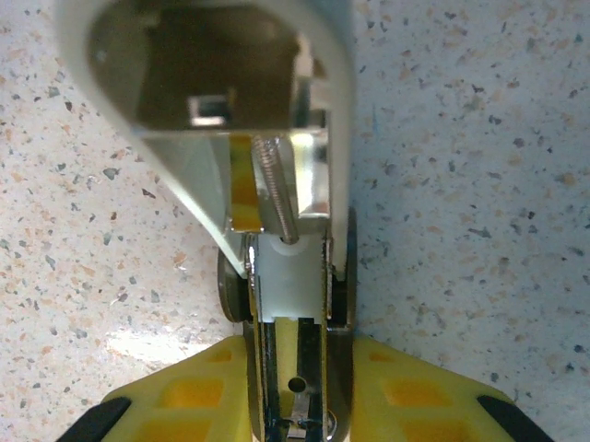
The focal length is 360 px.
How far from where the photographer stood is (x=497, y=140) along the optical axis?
0.085 m

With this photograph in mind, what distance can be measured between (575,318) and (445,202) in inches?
1.68

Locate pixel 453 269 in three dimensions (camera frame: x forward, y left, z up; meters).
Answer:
(0.090, -0.039, -0.011)

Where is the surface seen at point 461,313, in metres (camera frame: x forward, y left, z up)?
(0.091, -0.042, -0.022)

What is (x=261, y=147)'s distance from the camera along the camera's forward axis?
2.23 inches

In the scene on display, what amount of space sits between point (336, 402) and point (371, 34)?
0.087m

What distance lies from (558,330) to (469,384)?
3.9cm

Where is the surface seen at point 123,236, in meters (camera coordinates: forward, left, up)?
(0.099, 0.048, -0.003)

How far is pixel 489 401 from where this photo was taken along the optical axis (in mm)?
61

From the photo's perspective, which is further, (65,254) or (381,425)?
(65,254)

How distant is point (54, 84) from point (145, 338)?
0.074 m

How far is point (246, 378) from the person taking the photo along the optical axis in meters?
0.072

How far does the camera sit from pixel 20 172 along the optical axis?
101 millimetres

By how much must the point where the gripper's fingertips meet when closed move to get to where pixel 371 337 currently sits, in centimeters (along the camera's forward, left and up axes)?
(0.1, -1.8, 0.5)

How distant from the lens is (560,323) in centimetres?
8.8

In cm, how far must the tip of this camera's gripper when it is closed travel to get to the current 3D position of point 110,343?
5.7

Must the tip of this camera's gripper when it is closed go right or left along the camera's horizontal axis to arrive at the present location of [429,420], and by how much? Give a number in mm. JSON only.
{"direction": "right", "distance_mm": 20}

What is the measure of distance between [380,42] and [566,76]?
4.3cm

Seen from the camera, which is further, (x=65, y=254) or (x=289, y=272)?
(x=65, y=254)

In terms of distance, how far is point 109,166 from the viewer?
0.320 feet

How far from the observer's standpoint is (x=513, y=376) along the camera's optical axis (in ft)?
0.298

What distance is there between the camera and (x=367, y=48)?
86 mm

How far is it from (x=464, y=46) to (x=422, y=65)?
0.010 meters

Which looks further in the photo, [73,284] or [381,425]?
[73,284]

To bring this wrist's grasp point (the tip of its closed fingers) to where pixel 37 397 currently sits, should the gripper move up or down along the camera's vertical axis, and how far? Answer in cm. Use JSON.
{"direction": "down", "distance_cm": 1.8}
